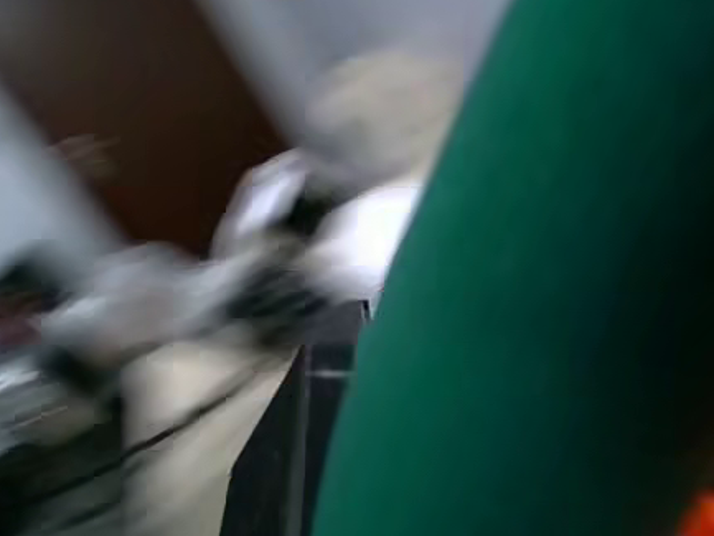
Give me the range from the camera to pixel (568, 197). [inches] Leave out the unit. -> 1.8
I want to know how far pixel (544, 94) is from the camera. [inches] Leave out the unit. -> 1.8
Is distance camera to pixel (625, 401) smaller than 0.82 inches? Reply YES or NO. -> NO
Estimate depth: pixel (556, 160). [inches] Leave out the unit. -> 1.8
